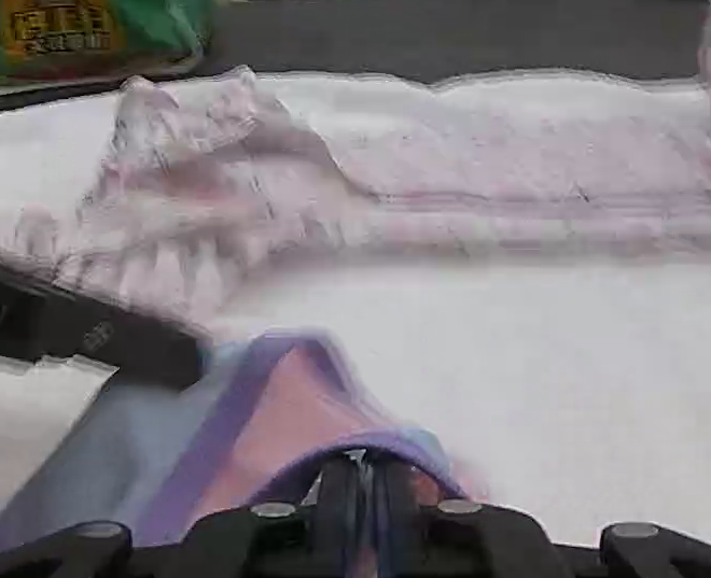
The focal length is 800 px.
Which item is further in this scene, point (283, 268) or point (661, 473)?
point (283, 268)

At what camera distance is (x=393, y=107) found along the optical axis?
1.714 feet

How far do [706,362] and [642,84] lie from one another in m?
0.379

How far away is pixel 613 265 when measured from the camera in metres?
0.346

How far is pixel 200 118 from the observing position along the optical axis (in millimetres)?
445

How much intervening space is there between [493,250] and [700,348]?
0.110 m

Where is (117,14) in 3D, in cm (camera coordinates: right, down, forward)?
(-20.9, -24.0, 65.8)

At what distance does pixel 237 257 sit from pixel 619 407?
17.6cm

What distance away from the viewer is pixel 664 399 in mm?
265

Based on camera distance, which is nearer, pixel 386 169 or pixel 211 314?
pixel 211 314

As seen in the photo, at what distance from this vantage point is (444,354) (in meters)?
0.298

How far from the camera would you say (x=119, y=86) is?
0.669 m

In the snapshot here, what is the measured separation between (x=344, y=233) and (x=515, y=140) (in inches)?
5.74

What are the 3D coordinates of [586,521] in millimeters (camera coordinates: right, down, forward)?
(67, 68, 221)

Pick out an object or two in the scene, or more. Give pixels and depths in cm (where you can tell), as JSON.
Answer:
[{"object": "white towel", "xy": [692, 409], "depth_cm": 26.0}, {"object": "pink-and-blue garment", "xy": [283, 409]}, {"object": "pale pink floral garment", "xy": [531, 184], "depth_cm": 40.5}]

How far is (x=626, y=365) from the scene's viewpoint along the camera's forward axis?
0.933ft

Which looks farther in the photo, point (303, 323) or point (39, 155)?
point (39, 155)

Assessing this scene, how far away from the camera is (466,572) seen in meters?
0.091
